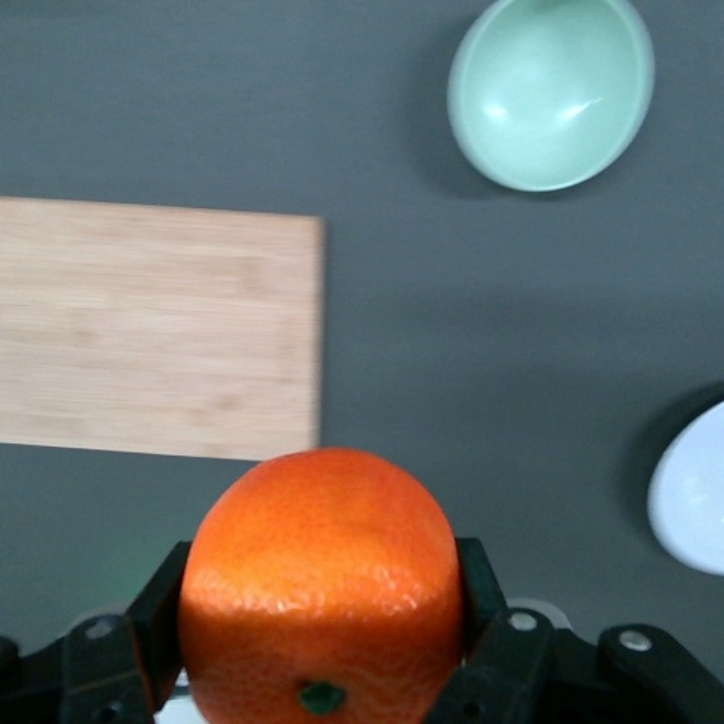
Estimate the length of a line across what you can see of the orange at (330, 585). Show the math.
Physical size ~ 6.0 cm
Edge pixels: (181, 585), (460, 585)
Size in pixels = 460 - 181 = 279 px
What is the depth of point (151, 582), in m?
0.132
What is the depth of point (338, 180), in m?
0.482
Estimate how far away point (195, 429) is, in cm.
56.6
